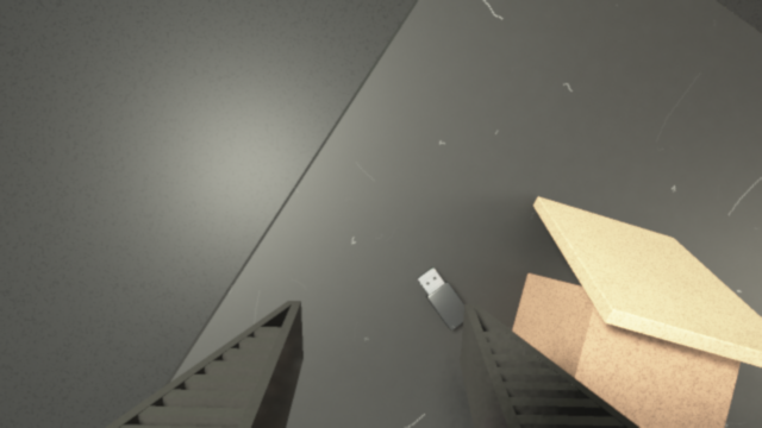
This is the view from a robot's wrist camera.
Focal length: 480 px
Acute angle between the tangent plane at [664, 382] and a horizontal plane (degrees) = 0
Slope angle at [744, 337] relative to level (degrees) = 63
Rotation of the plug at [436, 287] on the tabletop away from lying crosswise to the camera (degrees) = 54
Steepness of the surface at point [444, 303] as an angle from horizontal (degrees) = 0
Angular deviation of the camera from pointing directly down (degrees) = 6
